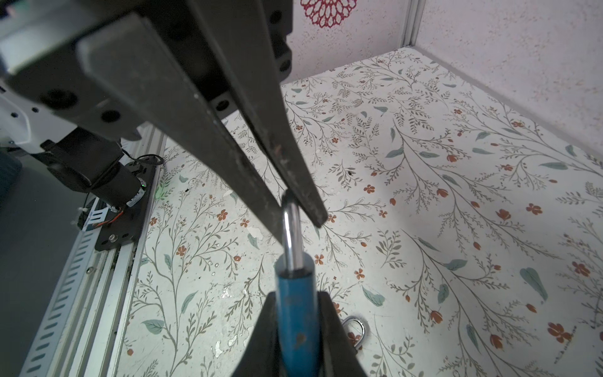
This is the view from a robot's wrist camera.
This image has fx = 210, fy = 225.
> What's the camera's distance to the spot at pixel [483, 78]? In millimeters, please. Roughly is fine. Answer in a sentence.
From the look of it, the spot at pixel [483, 78] is 482 millimetres from the camera.
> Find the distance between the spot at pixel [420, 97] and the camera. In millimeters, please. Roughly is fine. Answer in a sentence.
In camera coordinates, the spot at pixel [420, 97] has a depth of 464 millimetres.
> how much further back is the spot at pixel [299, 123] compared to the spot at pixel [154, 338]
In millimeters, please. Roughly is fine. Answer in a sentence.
The depth of the spot at pixel [299, 123] minus the depth of the spot at pixel [154, 338] comes out to 211 millimetres.
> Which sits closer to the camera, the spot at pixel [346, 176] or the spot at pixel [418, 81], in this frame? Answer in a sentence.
The nearer to the camera, of the spot at pixel [346, 176] and the spot at pixel [418, 81], is the spot at pixel [346, 176].
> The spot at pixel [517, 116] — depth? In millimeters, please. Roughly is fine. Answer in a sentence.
The camera sees the spot at pixel [517, 116] at a depth of 388 millimetres.
